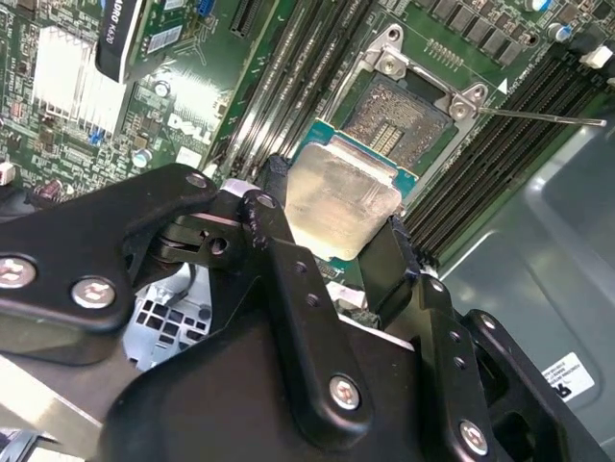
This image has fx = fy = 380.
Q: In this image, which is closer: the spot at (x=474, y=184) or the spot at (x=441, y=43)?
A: Should be the spot at (x=441, y=43).
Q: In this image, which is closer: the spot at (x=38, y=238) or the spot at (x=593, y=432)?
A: Should be the spot at (x=38, y=238).
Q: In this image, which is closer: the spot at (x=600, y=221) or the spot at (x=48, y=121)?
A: Should be the spot at (x=600, y=221).
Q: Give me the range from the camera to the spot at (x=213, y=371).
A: Maybe 0.061 m.
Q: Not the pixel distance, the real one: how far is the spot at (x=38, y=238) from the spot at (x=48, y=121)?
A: Around 0.195 m, point to point.
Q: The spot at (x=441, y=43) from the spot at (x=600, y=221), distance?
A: roughly 0.116 m
